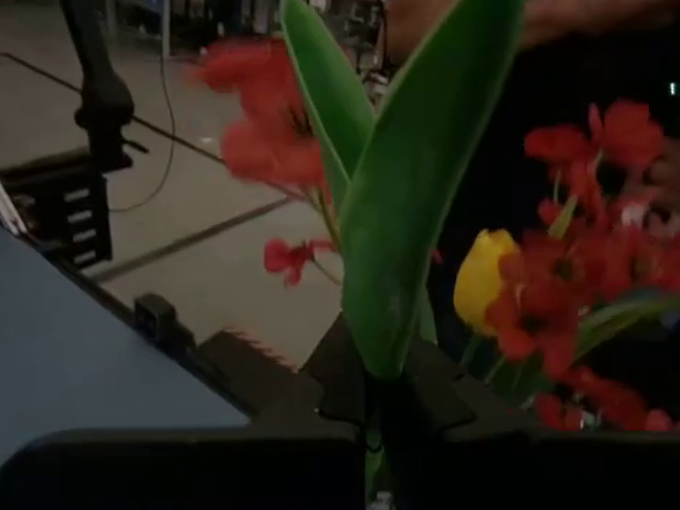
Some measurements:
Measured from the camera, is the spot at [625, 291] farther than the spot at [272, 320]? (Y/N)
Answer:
N
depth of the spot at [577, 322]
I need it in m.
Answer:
approx. 0.17 m
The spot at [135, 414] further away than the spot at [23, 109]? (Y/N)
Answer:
N
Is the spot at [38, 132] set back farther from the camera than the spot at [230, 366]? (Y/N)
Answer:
Y
